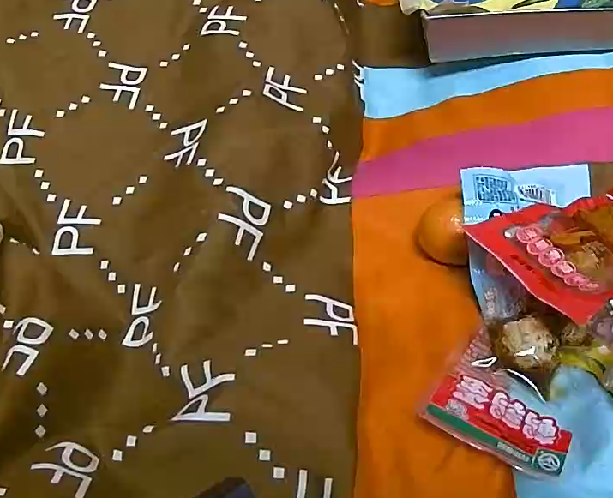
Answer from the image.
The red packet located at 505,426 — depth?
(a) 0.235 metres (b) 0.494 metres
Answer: a
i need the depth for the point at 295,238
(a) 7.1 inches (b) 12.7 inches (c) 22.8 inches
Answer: b
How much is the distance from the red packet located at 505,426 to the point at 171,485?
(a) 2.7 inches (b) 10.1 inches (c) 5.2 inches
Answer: c
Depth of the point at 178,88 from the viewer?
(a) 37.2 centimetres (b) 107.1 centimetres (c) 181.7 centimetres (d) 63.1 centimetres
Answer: a
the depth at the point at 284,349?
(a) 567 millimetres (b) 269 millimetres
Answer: b
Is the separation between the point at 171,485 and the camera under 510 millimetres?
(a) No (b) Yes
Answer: b
